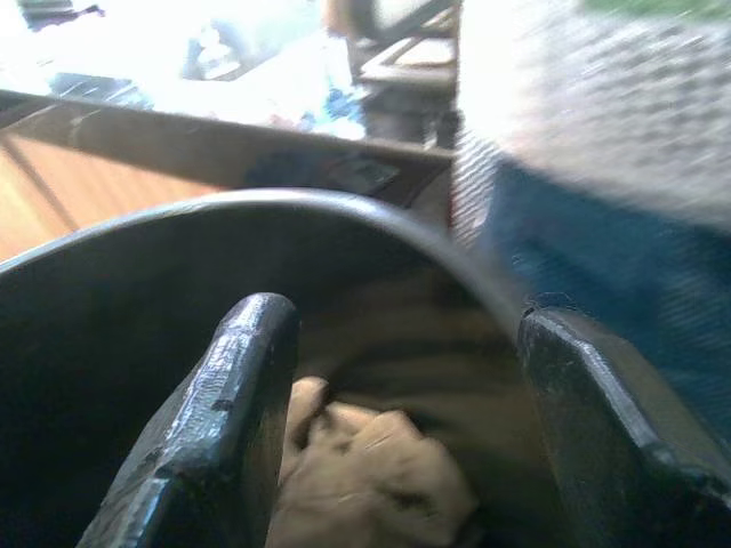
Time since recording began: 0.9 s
(1) In terms of depth, which comes first from the camera: the point at (468,155) or the point at (559,351)?
Solution: The point at (559,351)
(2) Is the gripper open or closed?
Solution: The gripper is open, with its two fingers apart.
(3) How far is the point at (473,203) from where the picture was taken?
Solution: ~303 millimetres
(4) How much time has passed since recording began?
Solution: According to the context, 0.9 s has passed since recording began.
(5) I want to know how far the crumpled tan cloth near (366,481) is from the camera.
Solution: ~251 millimetres
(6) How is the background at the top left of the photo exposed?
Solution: Very bright and overexposed.
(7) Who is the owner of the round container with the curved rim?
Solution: The photo cannot tell.
